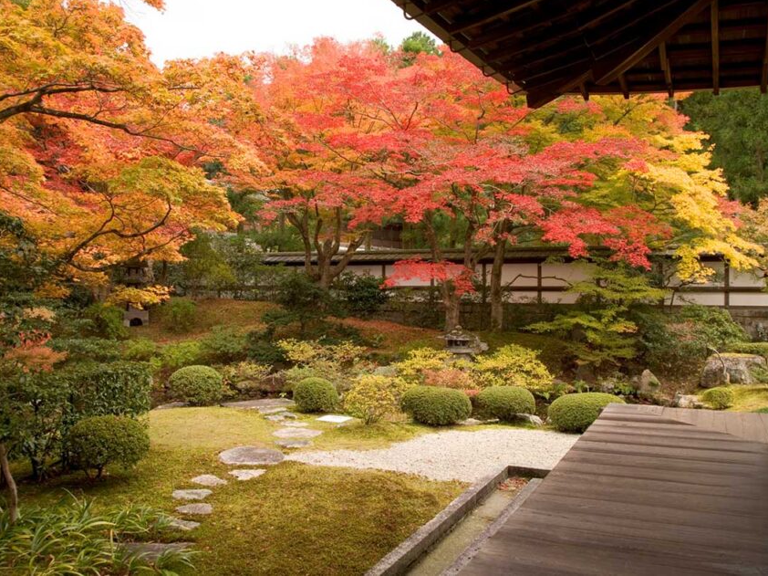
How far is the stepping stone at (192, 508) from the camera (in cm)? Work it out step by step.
Opposite edges: (175, 508), (212, 509)
Actual size ≈ 30.8 cm
Size in pixels = √((212 - 175)² + (509 - 508)²) = 37 px
Focal length ≈ 630 px
Distance from the camera = focal length × actual size / size in pixels = 630 × 30.8 / 37 = 524.4 cm
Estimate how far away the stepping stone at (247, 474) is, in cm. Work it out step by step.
Opposite edges: (228, 473), (265, 472)
Actual size ≈ 36.5 cm
Size in pixels = √((265 - 228)² + (473 - 472)²) = 37 px
Distance from the camera = focal length × actual size / size in pixels = 630 × 36.5 / 37 = 621.5 cm
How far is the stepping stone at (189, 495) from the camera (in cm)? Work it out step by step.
Opposite edges: (172, 494), (210, 494)
Actual size ≈ 34.3 cm
Size in pixels = 210 - 172 = 38 px
Distance from the camera = focal length × actual size / size in pixels = 630 × 34.3 / 38 = 568.7 cm
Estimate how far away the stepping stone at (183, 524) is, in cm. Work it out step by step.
Opposite edges: (169, 522), (198, 527)
Actual size ≈ 22.4 cm
Size in pixels = √((198 - 169)² + (527 - 522)²) = 29 px
Distance from the camera = focal length × actual size / size in pixels = 630 × 22.4 / 29 = 486.6 cm
